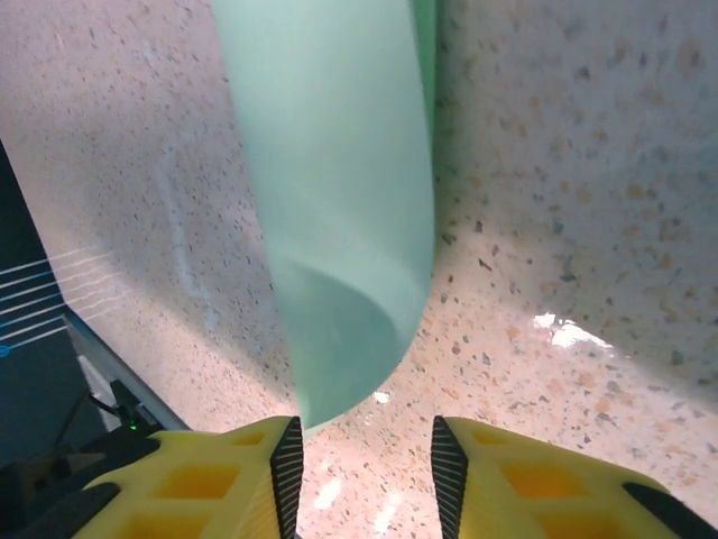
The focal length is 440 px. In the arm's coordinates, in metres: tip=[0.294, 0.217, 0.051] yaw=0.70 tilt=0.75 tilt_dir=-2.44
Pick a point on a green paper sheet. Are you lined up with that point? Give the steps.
Green paper sheet: pixel (332, 106)
Where the gripper would land if it went straight down: (480, 340)
Offset right in the image ~ -0.055 m
Offset up in the image ~ 0.059 m
Image right, in the arm's axes = (cos(yaw), sin(yaw)) = (cos(0.70), sin(0.70)) = (0.765, 0.644)
Image up, in the arm's axes = (-sin(yaw), cos(yaw)) = (-0.644, 0.765)
Move = offset right * image right + offset up * image up = -0.055 * (0.765, 0.644) + 0.059 * (-0.644, 0.765) = (-0.080, 0.010) m
Target = tip + move = (0.294, 0.217) + (-0.080, 0.010) = (0.214, 0.227) m
Distance to move = sqrt((-0.080)**2 + 0.010**2) = 0.081 m
Lined up (within 0.02 m)? 0.081 >= 0.02, so no
